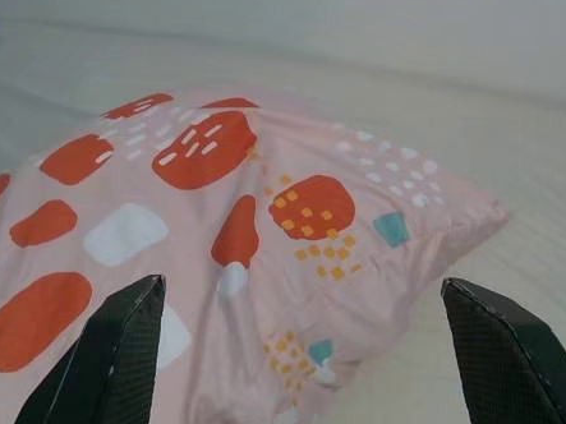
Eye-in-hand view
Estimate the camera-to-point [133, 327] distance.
Approximately 0.090 m
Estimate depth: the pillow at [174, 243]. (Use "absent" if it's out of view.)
Approximately 0.368 m
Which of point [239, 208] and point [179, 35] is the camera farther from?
Point [179, 35]
